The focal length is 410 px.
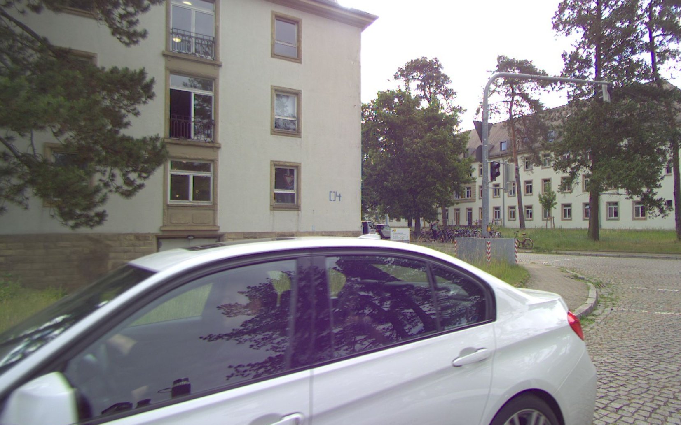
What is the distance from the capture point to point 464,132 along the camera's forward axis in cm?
3416

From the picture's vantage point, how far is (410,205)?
114 feet

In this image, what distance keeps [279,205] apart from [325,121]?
4765 millimetres

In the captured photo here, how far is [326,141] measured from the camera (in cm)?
2067

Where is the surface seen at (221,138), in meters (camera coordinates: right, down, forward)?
(-5.24, -3.16, 18.27)

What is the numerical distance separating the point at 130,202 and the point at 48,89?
8.02 meters

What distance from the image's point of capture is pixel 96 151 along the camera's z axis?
36.3ft

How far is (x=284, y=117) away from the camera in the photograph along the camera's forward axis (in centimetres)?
2006

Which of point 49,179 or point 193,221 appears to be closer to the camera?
point 49,179

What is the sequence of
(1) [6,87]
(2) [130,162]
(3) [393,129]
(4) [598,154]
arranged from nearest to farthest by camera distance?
(1) [6,87]
(2) [130,162]
(4) [598,154]
(3) [393,129]

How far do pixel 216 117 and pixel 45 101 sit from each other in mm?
10212

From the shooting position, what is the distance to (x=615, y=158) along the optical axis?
21.3 m

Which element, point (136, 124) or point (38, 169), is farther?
point (136, 124)

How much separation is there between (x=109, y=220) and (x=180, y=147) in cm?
385

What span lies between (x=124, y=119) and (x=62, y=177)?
590 centimetres

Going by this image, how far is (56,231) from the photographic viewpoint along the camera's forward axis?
51.0 feet

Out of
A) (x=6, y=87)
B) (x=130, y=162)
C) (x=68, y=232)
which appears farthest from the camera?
(x=68, y=232)

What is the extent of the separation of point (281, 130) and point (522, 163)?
49.0 meters

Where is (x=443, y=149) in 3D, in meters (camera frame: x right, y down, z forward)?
(8.22, -4.84, 31.79)

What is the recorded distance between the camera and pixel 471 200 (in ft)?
221

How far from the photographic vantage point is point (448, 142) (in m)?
32.0

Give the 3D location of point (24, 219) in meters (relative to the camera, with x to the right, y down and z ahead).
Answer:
(-11.19, 0.23, 15.13)

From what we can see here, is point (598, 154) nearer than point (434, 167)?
Yes
